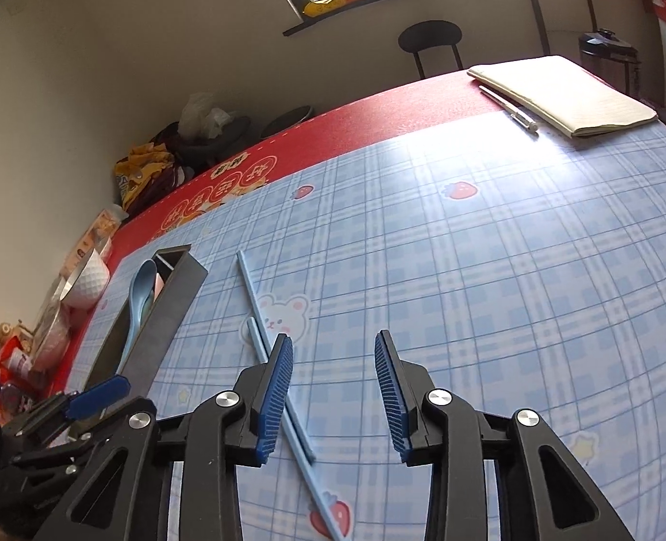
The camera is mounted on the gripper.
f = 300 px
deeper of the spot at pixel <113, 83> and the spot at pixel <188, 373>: the spot at pixel <113, 83>
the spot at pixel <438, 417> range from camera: 7.1 centimetres
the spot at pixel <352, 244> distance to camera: 24.4 centimetres
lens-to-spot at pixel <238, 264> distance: 30.3 centimetres
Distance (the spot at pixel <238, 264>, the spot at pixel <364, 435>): 22.1 centimetres
